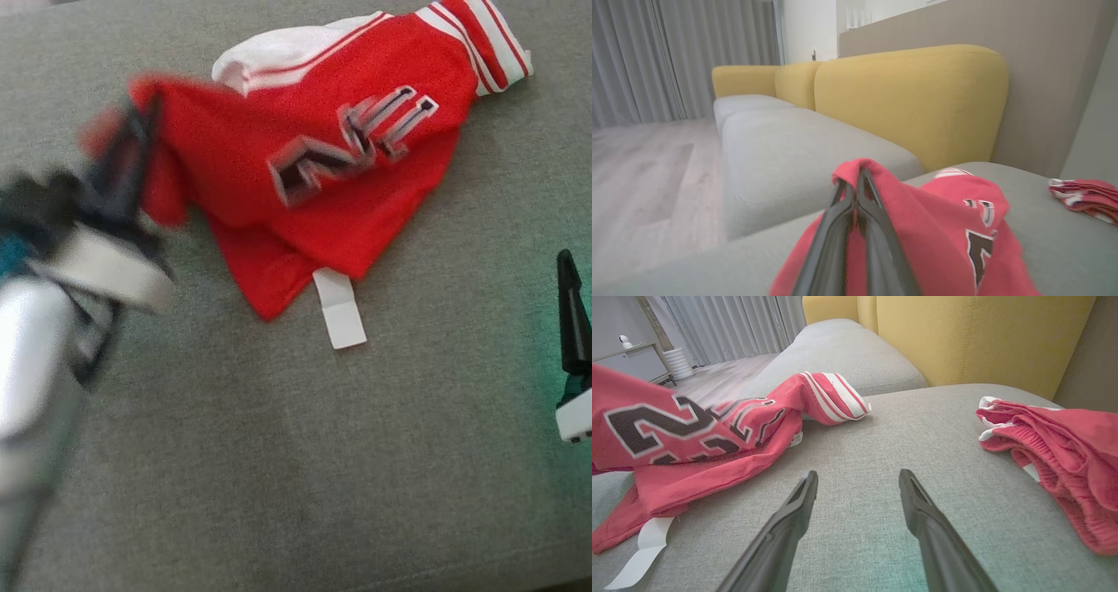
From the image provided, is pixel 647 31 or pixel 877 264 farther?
pixel 647 31

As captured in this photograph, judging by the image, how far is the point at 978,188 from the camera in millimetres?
263

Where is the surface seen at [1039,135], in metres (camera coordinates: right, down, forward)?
(0.622, -0.042, 0.677)

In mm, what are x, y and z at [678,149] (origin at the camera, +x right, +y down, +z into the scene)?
(-1450, 9, 1638)

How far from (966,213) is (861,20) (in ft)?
6.159

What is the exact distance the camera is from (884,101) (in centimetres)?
85.8

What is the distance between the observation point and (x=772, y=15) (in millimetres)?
2983

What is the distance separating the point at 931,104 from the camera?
26.41 inches

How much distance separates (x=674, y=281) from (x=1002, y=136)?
964mm

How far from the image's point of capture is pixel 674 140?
6.057ft

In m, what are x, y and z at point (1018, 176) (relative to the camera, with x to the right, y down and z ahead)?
(0.375, 0.065, 0.459)

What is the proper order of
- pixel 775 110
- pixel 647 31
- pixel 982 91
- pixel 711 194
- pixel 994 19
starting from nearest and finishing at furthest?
1. pixel 982 91
2. pixel 994 19
3. pixel 711 194
4. pixel 775 110
5. pixel 647 31

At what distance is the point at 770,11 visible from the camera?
2958 mm

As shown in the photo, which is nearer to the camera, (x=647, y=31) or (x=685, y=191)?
(x=685, y=191)

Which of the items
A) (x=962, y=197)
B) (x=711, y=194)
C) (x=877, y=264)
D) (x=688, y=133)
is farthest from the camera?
(x=688, y=133)

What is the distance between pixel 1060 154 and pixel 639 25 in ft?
12.598

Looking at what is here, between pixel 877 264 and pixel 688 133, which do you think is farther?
pixel 688 133

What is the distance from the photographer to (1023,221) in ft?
0.953

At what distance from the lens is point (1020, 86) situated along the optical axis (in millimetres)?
700

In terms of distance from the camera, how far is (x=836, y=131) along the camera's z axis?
80.1cm

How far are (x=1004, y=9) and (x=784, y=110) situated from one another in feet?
3.643

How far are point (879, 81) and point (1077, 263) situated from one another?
79.4 centimetres

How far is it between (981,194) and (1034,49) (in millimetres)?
690
